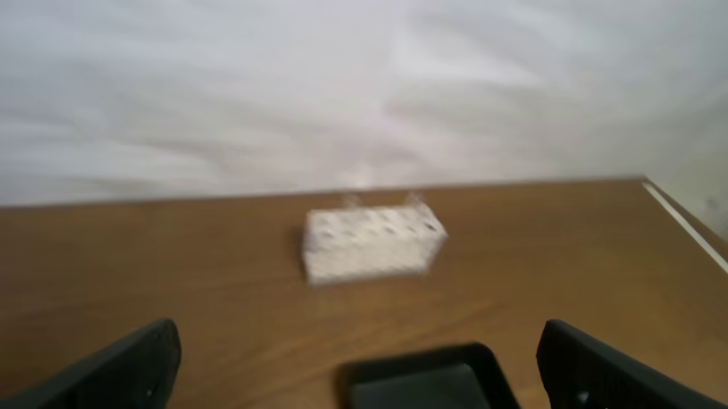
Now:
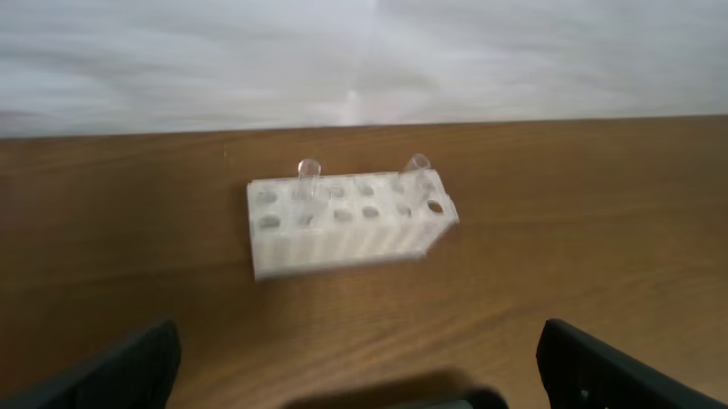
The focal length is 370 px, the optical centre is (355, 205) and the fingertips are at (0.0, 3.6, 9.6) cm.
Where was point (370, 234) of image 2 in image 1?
[390, 245]
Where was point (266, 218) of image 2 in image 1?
[324, 233]
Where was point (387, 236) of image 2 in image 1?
[401, 248]
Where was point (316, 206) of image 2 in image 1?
[354, 226]
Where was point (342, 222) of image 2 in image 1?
[372, 235]
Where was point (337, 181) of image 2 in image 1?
[365, 211]
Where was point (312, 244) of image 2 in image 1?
[353, 253]
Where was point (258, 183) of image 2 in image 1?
[315, 212]
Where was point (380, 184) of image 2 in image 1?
[393, 213]
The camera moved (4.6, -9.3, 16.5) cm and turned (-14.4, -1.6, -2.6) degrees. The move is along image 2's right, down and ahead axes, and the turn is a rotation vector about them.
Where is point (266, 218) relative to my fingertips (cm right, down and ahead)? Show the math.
In image 1: (324, 233)
Lens distortion: small
Without the rotation = (324, 233) rotated by (14.4, 1.6, 2.6) degrees = (335, 138)
Parallax in y = 138 − 218 = -80 px
Pixels from centre = 138 − 205 = -67 px
Depth = (focal length × move down − pixels from centre × move ahead) ÷ parallax = (370 × (-9.3) − (-67) × 16.5) ÷ (-80) = (-3441 − (-1105.5)) ÷ (-80) = -2335.5 ÷ (-80) = 29.2 cm
Right of the camera = (x − centre x) × depth ÷ focal length = (266 − 355) × 29.2 ÷ 370 = -7.0 cm
Down from the camera = (y − centre y) × depth ÷ focal length = (218 − 205) × 29.2 ÷ 370 = 1.0 cm
Offset = (right, down, depth) − fingertips = (-7.0, 1.0, 29.2) − (0.0, 3.6, 9.6) = (-7.0, -2.6, 19.6) cm
Between the fingers? no
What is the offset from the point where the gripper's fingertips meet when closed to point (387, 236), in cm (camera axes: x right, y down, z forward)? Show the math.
In image 1: (401, 248)
Lens distortion: small
Without the rotation = (401, 248) rotated by (14.4, 1.6, 2.6) degrees = (412, 157)
Parallax in y = 157 − 236 = -79 px
Pixels from centre = 157 − 205 = -48 px
Depth = (focal length × move down − pixels from centre × move ahead) ÷ parallax = (370 × (-9.3) − (-48) × 16.5) ÷ (-79) = (-3441 − (-792)) ÷ (-79) = -2649 ÷ (-79) = 33.5 cm
Right of the camera = (x − centre x) × depth ÷ focal length = (387 − 355) × 33.5 ÷ 370 = 2.9 cm
Down from the camera = (y − centre y) × depth ÷ focal length = (236 − 205) × 33.5 ÷ 370 = 2.8 cm
Offset = (right, down, depth) − fingertips = (2.9, 2.8, 33.5) − (0.0, 3.6, 9.6) = (2.9, -0.8, 23.9) cm
Between the fingers? no
